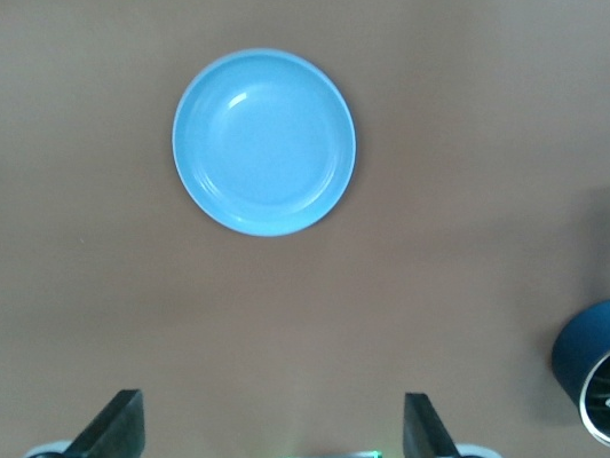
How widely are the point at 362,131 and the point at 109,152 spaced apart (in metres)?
0.293

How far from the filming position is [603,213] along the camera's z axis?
0.516 meters

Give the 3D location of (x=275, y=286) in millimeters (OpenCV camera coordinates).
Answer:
(-38, 74, 563)

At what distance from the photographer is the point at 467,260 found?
54.1 cm

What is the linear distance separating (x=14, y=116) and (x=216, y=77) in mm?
243

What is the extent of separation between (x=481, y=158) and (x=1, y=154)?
0.557 m

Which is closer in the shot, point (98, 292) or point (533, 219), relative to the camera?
point (533, 219)

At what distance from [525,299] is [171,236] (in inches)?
17.81

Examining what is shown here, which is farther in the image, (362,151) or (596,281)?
(596,281)

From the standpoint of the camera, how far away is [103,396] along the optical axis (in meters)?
0.630

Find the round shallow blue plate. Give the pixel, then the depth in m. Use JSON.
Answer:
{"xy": [264, 142], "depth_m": 0.502}

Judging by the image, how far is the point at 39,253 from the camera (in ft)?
1.841

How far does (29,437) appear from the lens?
0.660 metres

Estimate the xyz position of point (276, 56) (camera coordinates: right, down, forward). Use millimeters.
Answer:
(-29, -177, 460)

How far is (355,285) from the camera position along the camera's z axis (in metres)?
0.558

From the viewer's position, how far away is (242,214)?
0.523 m

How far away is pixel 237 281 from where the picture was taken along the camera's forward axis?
56.3 cm

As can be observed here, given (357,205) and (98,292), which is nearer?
(357,205)
